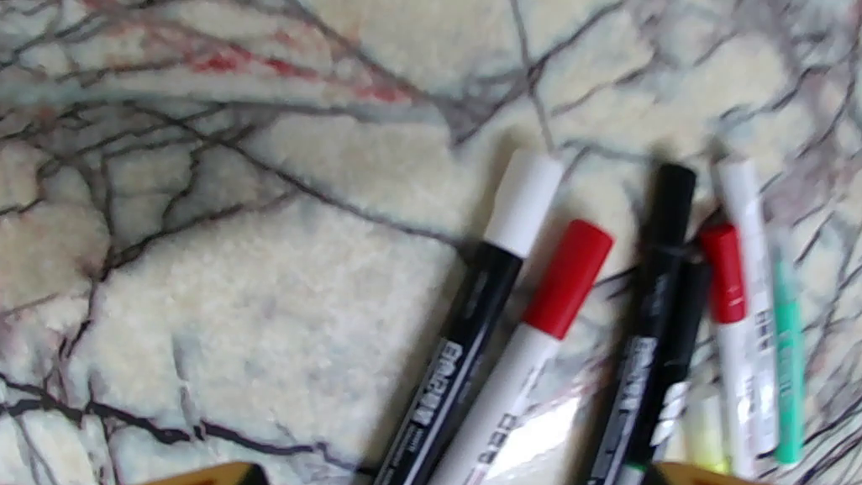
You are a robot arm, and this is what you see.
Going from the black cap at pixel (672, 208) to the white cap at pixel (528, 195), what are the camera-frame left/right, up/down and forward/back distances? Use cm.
left by 5.4 cm / up by 0.3 cm / back by 1.8 cm
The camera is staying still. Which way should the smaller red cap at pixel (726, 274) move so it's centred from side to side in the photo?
left
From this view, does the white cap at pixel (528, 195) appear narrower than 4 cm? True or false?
true
